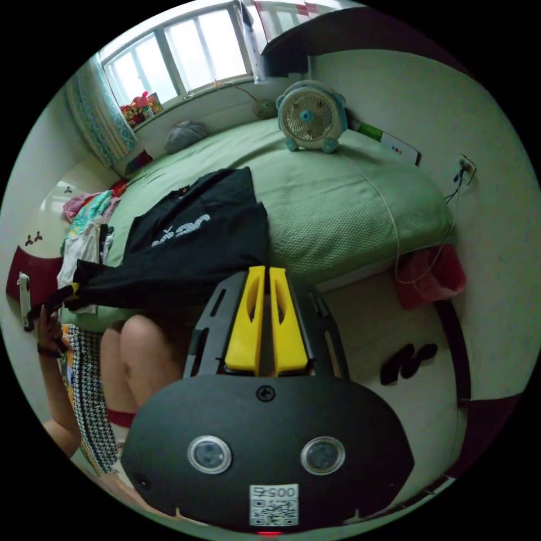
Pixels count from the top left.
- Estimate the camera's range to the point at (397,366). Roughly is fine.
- ~53 centimeters
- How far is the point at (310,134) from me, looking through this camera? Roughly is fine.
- ~48 centimeters
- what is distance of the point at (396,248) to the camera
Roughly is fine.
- ~34 centimeters
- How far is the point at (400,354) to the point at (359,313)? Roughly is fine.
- ~31 centimeters
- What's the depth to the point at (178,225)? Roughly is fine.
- ~46 centimeters
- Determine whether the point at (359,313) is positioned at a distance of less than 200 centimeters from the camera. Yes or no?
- yes
